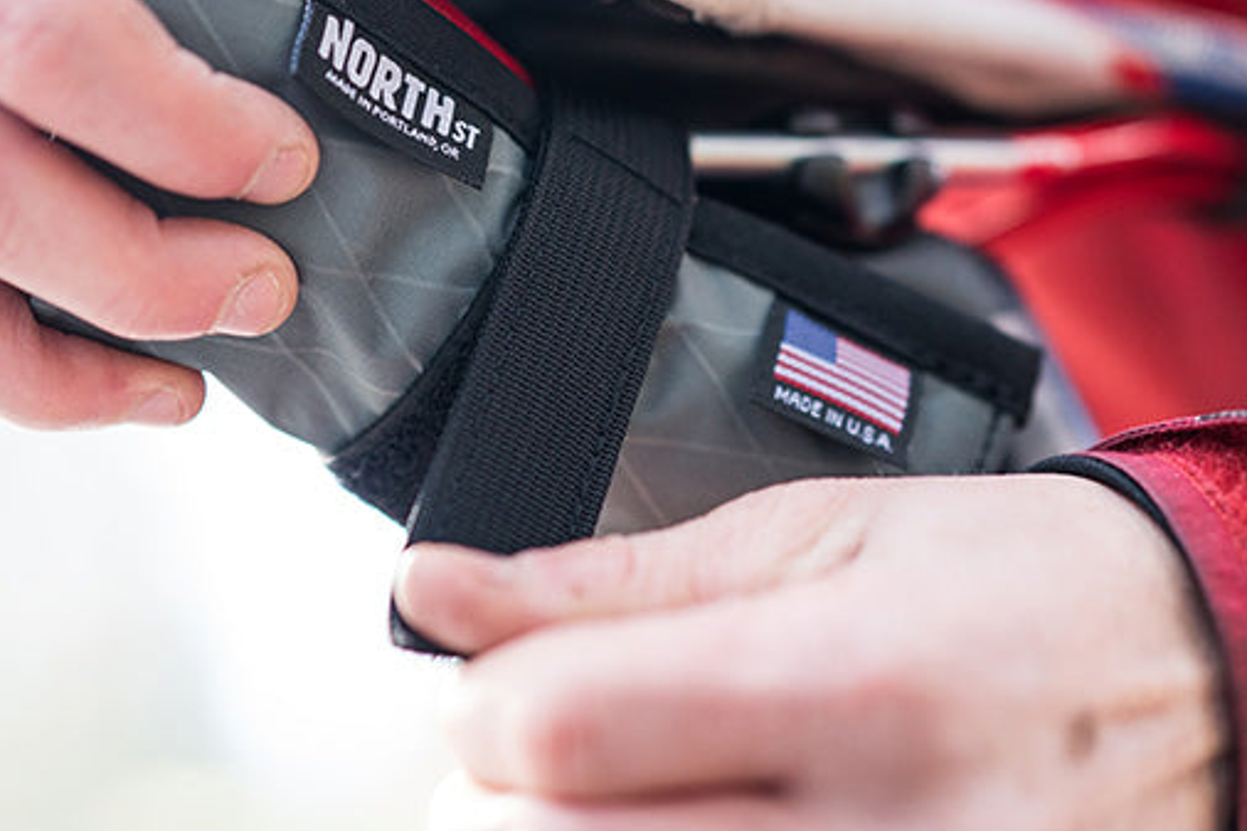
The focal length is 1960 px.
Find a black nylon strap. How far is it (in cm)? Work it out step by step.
Location: (563, 341)
Edges: (439, 652), (641, 114)
Size in the image = √((641 - 439)² + (652 - 114)²) = 575 px
Physical size ≈ 8.5 cm
Distance from the camera = focal length × physical size / size in the image = 1960 × 8.5 / 575 = 29.0 cm
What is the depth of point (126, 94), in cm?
25.2
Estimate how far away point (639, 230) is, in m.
0.301
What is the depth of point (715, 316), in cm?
31.0
